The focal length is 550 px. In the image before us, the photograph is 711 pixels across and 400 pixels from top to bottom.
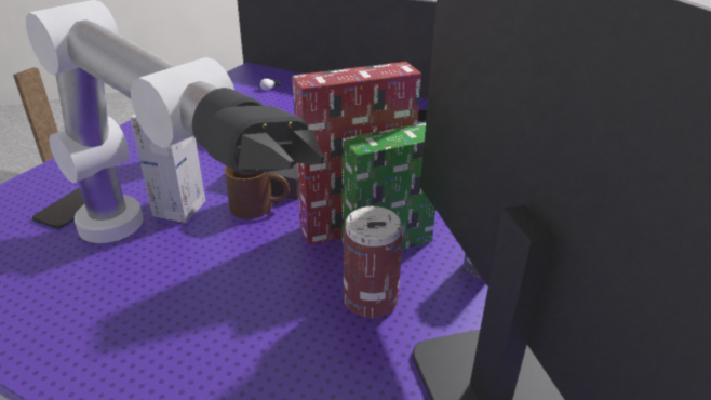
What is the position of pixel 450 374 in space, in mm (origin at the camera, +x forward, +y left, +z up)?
(717, -122, -225)

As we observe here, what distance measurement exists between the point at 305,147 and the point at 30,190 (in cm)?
79.7

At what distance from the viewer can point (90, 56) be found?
0.693 metres

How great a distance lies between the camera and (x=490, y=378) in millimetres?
644

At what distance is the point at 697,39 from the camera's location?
1.116 feet

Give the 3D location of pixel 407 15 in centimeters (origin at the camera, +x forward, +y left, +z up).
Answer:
(139.3, -13.3, 47.1)

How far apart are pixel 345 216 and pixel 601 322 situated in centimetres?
50.1

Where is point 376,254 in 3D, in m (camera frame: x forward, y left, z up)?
(0.738, -0.028, -0.073)

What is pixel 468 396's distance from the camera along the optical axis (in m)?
0.690

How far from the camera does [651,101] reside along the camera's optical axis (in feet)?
1.258

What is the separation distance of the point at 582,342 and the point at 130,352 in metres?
0.576

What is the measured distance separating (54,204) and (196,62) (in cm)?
56.3

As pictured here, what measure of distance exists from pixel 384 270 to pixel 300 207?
0.825ft

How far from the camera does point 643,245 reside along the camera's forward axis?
16.17 inches

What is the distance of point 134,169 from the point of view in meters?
1.157

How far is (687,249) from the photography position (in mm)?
371

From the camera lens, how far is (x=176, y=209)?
98.7cm

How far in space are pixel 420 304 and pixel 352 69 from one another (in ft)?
1.236
